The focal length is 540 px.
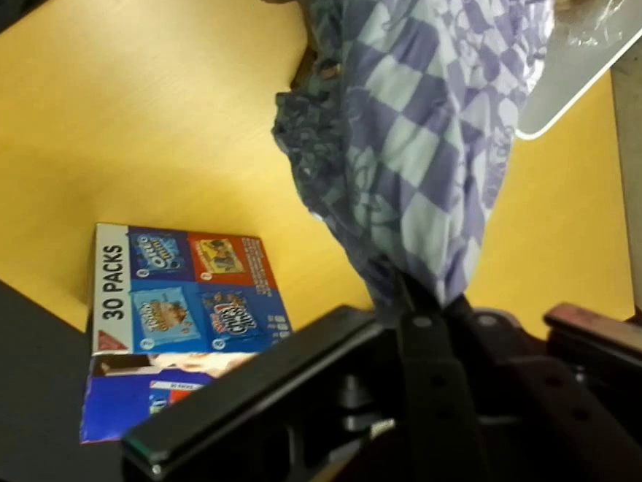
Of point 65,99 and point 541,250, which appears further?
point 541,250

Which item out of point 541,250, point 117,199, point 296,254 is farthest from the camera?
point 541,250

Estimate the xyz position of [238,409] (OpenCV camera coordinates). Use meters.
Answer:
(-0.015, 0.030, 0.096)

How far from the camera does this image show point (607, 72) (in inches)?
31.81

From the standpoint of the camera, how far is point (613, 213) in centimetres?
102.4

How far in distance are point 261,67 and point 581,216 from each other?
687 mm

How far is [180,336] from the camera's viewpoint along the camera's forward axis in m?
0.625

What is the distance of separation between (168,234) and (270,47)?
296mm

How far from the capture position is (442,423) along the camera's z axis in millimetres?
85

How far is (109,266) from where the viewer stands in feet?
2.222

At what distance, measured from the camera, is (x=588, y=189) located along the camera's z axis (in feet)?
3.142

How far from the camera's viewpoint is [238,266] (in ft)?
2.474

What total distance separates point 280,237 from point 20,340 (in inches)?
48.75

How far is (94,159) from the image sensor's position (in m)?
0.673

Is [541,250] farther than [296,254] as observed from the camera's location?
Yes

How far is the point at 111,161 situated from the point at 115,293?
16.7 centimetres

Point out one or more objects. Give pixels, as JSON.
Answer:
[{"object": "checked cloth", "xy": [412, 141]}]

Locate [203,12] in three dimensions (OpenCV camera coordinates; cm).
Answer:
(-12.9, -25.1, 59.8)
